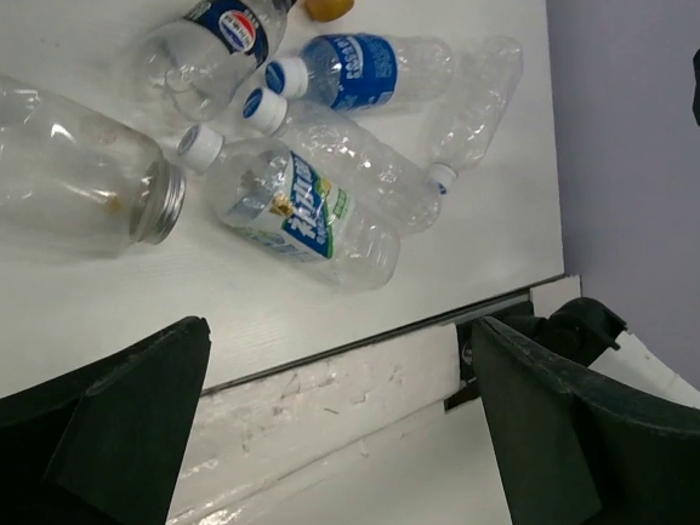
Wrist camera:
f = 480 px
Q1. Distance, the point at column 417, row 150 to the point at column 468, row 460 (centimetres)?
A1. About 40.9 cm apart.

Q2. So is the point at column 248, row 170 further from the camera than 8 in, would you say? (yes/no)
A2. yes

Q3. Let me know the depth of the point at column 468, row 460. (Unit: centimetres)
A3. Its depth is about 62.7 cm.

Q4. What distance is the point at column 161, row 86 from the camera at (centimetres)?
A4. Close to 29.8 cm.

